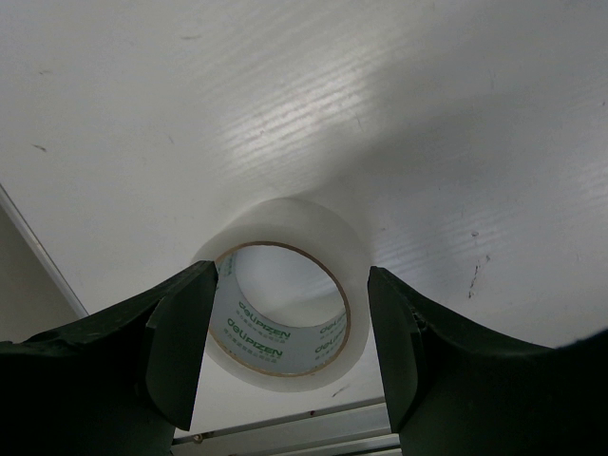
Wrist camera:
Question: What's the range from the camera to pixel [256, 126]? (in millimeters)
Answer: ~201 millimeters

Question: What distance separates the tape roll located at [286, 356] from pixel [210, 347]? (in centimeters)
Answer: ~4.3 centimeters

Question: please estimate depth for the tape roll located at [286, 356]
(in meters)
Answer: ~0.215 meters

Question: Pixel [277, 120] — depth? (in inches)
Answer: ~7.8 inches

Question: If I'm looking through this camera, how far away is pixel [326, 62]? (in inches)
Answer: ~7.2 inches

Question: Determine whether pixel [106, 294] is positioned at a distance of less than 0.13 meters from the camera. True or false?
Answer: False

